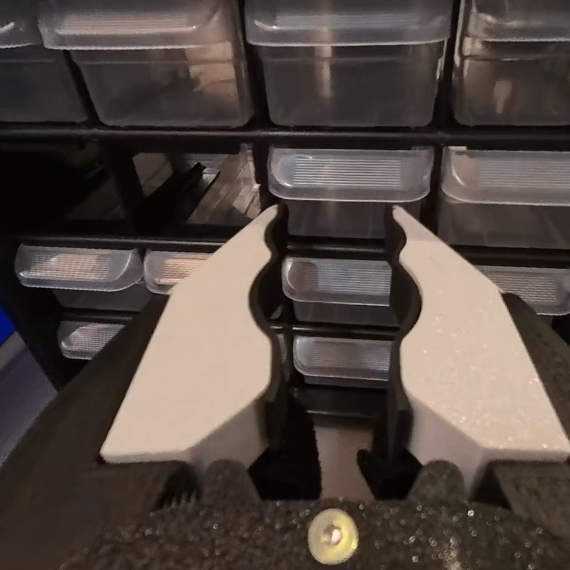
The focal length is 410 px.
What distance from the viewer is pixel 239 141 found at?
141 millimetres

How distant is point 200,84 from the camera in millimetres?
130

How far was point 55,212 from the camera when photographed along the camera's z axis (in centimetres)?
21.0

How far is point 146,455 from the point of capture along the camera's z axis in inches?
2.69

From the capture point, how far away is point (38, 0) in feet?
0.41

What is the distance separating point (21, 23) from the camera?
0.13 metres

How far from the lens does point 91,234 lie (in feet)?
0.61

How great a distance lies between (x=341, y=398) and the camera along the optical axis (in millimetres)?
216

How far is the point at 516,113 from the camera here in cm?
11.4
